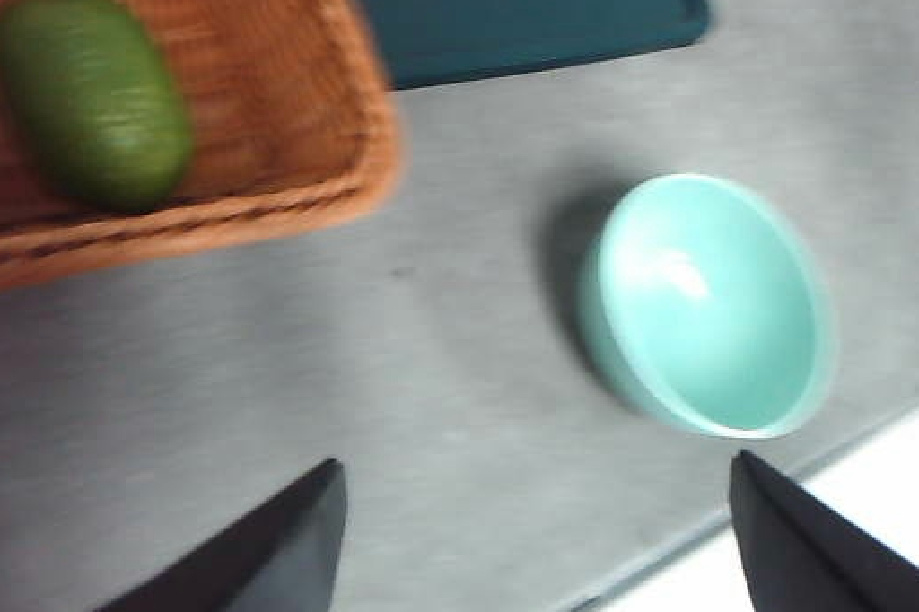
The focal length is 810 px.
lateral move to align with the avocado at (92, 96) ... 5.5 inches to the left
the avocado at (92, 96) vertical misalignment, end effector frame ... 1.4 inches up
